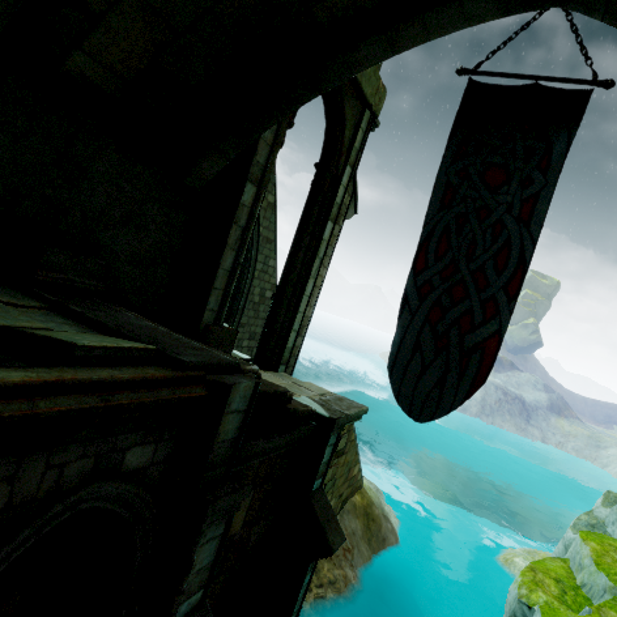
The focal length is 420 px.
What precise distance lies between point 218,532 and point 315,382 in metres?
63.3

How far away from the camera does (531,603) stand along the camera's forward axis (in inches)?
330

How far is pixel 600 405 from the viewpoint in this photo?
66931 mm

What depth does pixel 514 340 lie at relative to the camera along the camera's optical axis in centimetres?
7046

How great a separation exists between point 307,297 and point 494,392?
45390 mm

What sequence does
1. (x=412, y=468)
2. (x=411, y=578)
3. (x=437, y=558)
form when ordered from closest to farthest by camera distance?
(x=411, y=578)
(x=437, y=558)
(x=412, y=468)

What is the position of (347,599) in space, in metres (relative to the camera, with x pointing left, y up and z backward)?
(-1.01, -7.64, -10.42)

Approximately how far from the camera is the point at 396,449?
135 ft

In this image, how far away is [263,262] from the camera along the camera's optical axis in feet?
52.5

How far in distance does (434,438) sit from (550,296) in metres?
48.4

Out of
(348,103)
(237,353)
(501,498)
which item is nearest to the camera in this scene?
(348,103)

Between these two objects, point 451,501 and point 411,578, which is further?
point 451,501

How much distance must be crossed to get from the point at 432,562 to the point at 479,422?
116 feet

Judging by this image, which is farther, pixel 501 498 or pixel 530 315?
pixel 530 315

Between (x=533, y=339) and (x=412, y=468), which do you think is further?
(x=533, y=339)

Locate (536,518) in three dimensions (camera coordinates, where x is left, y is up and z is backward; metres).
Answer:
(-19.35, -17.82, -32.67)

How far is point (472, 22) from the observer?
5677 millimetres

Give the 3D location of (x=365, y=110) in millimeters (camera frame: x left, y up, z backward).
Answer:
(-1444, 4868, -10622)

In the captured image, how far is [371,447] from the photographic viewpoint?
41.9 meters

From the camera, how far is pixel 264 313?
17.1 m

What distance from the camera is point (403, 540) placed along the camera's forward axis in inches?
576

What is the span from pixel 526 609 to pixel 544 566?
223 centimetres

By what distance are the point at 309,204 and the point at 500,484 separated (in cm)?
3766
